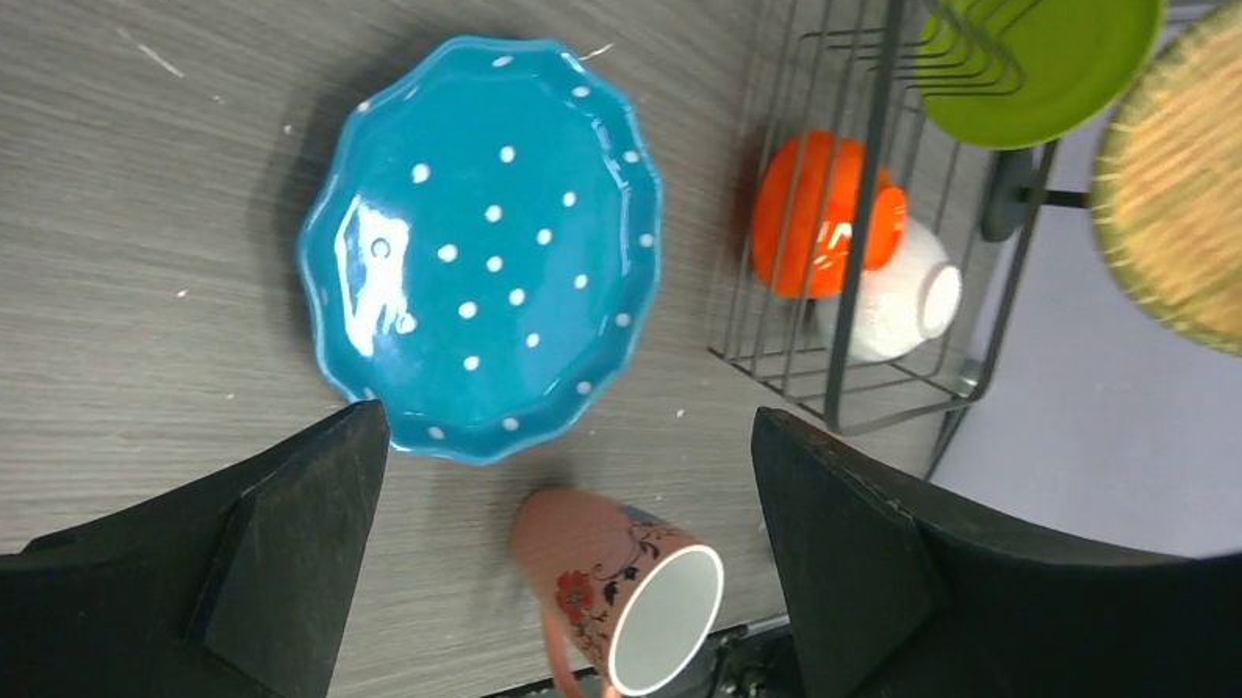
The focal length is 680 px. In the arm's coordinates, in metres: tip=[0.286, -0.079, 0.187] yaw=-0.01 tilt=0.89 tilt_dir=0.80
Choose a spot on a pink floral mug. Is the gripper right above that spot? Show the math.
Pink floral mug: at (626, 579)
Where the gripper would land: (315, 298)
Gap right in the picture ≈ 0.105 m
Gap up in the picture ≈ -0.137 m
Picture right, in the arm's axes = (cos(yaw), sin(yaw)) = (cos(-0.01), sin(-0.01)) = (1.000, -0.010)
Picture up, in the arm's axes = (-sin(yaw), cos(yaw)) = (0.010, 1.000)
Move = gap right × picture right + gap up × picture up = 0.105 × (1.000, -0.010) + (-0.137) × (0.010, 1.000) = (0.104, -0.138) m
New position = tip + move = (0.286, -0.079) + (0.104, -0.138) = (0.390, -0.217) m
Length of the move = √(0.104² + (-0.138)²) = 0.173 m
Lined up (within 0.02 m)? 0.173 ≥ 0.02, so no
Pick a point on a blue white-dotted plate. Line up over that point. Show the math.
Blue white-dotted plate: at (479, 243)
Where the gripper would land: (315, 298)
Gap right in the picture ≈ 0.083 m
Gap up in the picture ≈ 0.012 m
Picture right, in the arm's axes = (cos(yaw), sin(yaw)) = (cos(-0.01), sin(-0.01)) = (1.000, -0.010)
Picture up, in the arm's axes = (-sin(yaw), cos(yaw)) = (0.010, 1.000)
Move = gap right × picture right + gap up × picture up = 0.083 × (1.000, -0.010) + 0.012 × (0.010, 1.000) = (0.083, 0.011) m
New position = tip + move = (0.286, -0.079) + (0.083, 0.011) = (0.369, -0.068) m
Length of the move = √(0.083² + 0.011²) = 0.084 m
Lined up before the move (within 0.02 m)? 0.084 ≥ 0.02, so no
